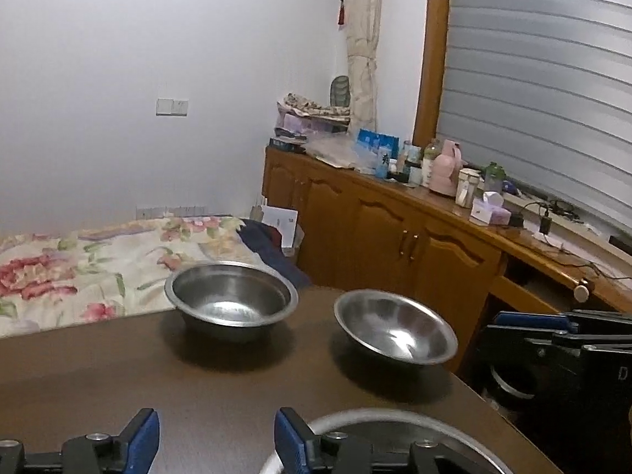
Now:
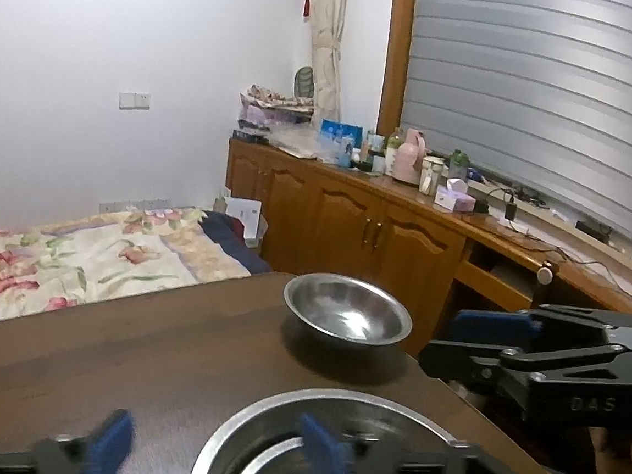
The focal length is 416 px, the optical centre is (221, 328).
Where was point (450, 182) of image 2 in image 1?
[486, 194]
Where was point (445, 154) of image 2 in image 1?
[481, 166]
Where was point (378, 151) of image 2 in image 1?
[414, 162]
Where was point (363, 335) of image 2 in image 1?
[409, 354]
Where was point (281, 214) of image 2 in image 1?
[318, 224]
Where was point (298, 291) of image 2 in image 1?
[348, 308]
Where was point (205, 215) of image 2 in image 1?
[243, 223]
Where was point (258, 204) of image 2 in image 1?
[294, 213]
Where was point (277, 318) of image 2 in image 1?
[325, 334]
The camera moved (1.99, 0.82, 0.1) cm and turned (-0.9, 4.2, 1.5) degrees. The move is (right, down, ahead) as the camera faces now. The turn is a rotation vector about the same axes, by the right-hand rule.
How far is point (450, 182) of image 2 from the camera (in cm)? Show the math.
Match in image 1: (486, 194)
Lens distortion: too large to triangulate
Depth ≈ 122.2 cm
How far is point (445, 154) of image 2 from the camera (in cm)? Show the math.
Match in image 1: (481, 166)
Lens distortion: too large to triangulate
Depth ≈ 152.3 cm
